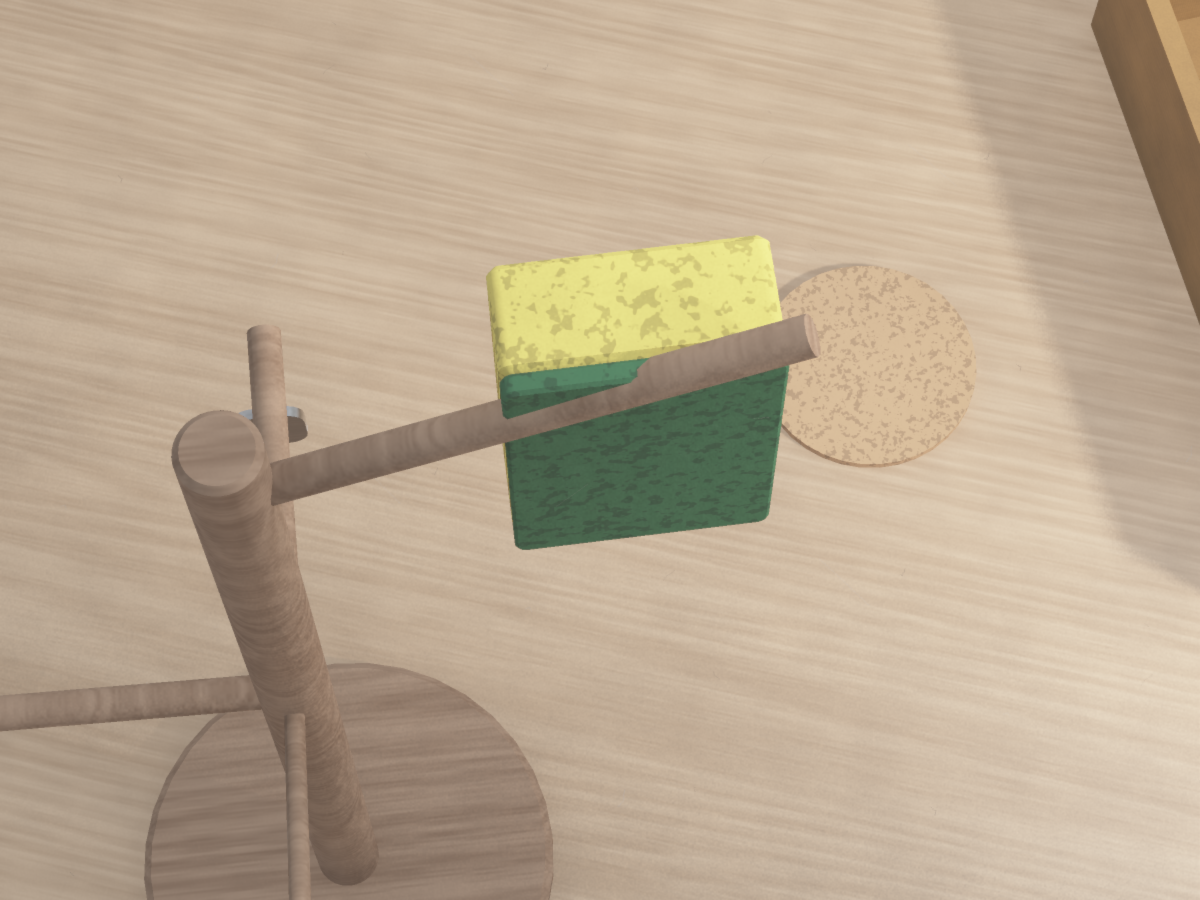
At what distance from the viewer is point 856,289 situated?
46.52 inches

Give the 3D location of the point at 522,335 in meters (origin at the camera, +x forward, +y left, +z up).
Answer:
(0.692, 0.019, 0.028)

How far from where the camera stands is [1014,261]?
46.90 inches

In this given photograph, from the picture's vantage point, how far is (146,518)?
114.6cm

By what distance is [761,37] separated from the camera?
1232 millimetres

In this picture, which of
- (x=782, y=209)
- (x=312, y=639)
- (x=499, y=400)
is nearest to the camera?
(x=499, y=400)

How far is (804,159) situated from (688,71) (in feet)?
0.214

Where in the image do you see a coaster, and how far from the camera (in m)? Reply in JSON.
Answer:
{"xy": [877, 368], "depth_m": 1.168}

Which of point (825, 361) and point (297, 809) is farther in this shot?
point (825, 361)

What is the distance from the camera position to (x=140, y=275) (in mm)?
1188

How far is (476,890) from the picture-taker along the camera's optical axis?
42.29 inches

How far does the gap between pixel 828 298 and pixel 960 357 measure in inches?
2.37

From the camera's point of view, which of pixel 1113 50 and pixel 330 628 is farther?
pixel 1113 50

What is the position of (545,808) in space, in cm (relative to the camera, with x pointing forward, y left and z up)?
(108.9, 2.1, -13.8)

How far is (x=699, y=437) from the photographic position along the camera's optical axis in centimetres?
72.6

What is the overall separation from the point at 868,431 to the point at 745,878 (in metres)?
0.193

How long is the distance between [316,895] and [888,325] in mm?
333

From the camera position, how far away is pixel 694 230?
1196 mm
